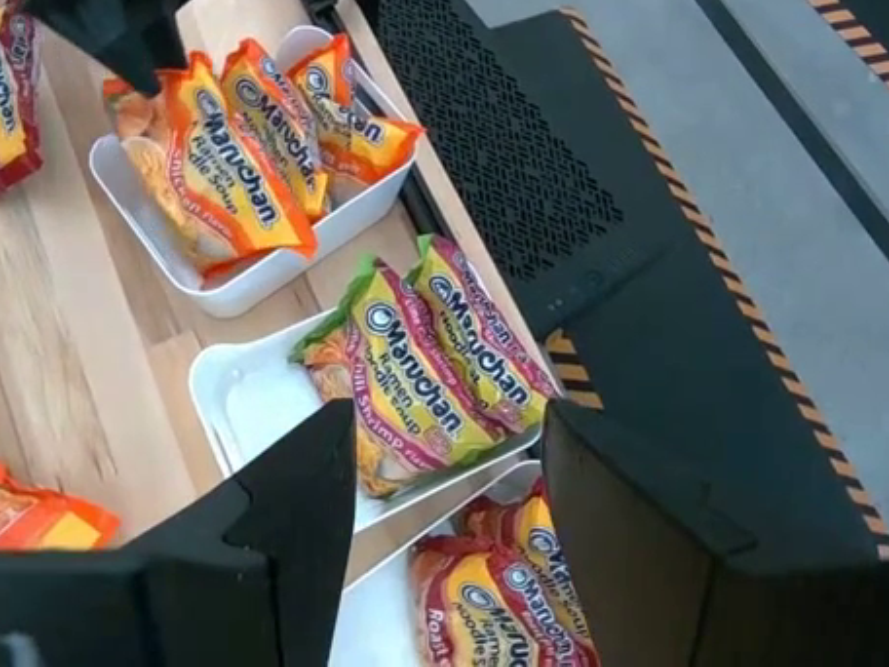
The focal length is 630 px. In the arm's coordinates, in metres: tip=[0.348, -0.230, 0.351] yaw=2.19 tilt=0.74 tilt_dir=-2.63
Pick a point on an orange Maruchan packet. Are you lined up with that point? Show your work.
Orange Maruchan packet: pixel (14, 517)
Spot straight below the gripper: (358, 534)
Offset right in the image ≈ -0.215 m
Offset up in the image ≈ 0.006 m
Image right, in the arm's axes = (cos(yaw), sin(yaw)) = (cos(2.19), sin(2.19)) = (-0.580, 0.814)
Image up, in the arm's axes = (-sin(yaw), cos(yaw)) = (-0.814, -0.580)
Move = offset right · image right + offset up · image up = -0.215 · (-0.580, 0.814) + 0.006 · (-0.814, -0.580) = (0.120, -0.178) m
New position = tip + move = (0.348, -0.230) + (0.120, -0.178) = (0.468, -0.408) m
Distance to move = √(0.120² + (-0.178)²) = 0.215 m
Lined up (within 0.02 m)? 0.215 ≥ 0.02, so no
